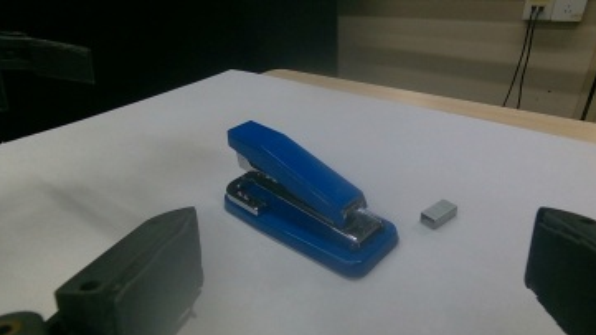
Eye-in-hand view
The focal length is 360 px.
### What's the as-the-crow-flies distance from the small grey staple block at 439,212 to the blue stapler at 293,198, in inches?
3.9 in

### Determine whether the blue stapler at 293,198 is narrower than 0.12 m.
yes

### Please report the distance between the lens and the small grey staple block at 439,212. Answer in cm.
24.3 cm

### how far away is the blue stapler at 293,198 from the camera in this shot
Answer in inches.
9.4 in

